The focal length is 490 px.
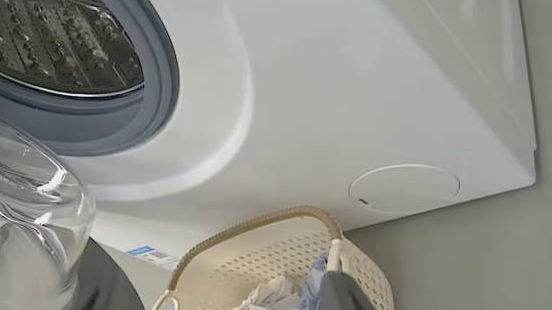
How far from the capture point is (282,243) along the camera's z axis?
1.995ft

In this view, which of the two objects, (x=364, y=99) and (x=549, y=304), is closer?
(x=364, y=99)

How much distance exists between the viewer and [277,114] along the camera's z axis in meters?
0.438

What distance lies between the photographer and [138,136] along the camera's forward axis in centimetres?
51.6

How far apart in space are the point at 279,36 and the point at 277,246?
32.2 centimetres

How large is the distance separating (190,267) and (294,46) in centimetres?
38.0

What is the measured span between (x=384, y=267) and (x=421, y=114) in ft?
0.793

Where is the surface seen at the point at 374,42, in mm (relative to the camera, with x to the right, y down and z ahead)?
(66, -76, 359)

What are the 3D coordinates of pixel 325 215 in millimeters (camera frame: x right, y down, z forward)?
(50, 63, 517)

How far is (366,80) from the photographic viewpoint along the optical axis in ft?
1.282

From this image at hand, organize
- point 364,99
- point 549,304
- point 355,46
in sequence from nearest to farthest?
point 355,46 → point 364,99 → point 549,304

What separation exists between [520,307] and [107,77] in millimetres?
497

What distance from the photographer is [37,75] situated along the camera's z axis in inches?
22.93

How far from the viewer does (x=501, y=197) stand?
544 mm

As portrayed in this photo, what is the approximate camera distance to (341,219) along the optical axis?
0.597m

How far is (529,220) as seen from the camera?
0.513 meters

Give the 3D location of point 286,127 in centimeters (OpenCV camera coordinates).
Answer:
(0.8, -2.4, 45.2)

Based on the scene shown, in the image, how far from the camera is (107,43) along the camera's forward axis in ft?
1.920

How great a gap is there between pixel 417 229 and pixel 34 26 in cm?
52.5

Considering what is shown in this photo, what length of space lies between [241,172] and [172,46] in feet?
0.552

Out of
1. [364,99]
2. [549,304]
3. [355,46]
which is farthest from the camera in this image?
[549,304]

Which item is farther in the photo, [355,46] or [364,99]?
[364,99]
